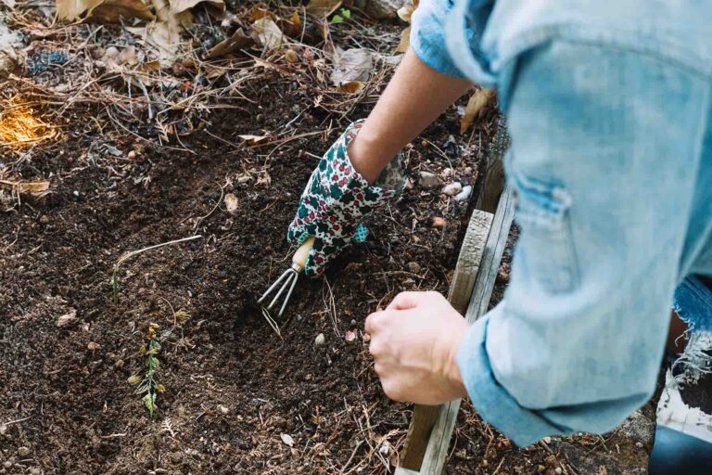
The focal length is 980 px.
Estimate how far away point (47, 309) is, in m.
1.203
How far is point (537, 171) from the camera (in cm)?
66.6
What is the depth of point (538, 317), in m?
0.704
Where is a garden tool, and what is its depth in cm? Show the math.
Position in the image: (289, 276)
Edges: (268, 310), (312, 237)
Span in pixels = sqrt((312 - 268)^2 + (310 - 237)^2) = 85 px
True span: about 10.9 cm
Depth = focal length * true span / span in pixels = 980 * 10.9 / 85 = 125.7 cm
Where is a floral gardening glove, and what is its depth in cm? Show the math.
Position in the image: (340, 202)
Edges: (305, 273), (361, 121)
Span in pixels = sqrt((361 - 305)^2 + (273 - 121)^2) = 162 px
True span: about 19.4 cm
Depth = focal length * true span / span in pixels = 980 * 19.4 / 162 = 117.4 cm
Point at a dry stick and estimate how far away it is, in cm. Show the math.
Position in the image: (136, 253)
Edges: (111, 279), (200, 235)
Span in pixels = sqrt((200 - 111)^2 + (279 - 235)^2) = 99 px
True span: about 12.3 cm
Depth = focal length * true span / span in pixels = 980 * 12.3 / 99 = 121.8 cm
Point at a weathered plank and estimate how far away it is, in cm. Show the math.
Position in the image: (460, 304)
Edges: (408, 468), (484, 211)
Span in pixels = sqrt((484 - 408)^2 + (468 - 211)^2) = 268 px
True span: about 27.7 cm
Depth = focal length * true span / span in pixels = 980 * 27.7 / 268 = 101.3 cm
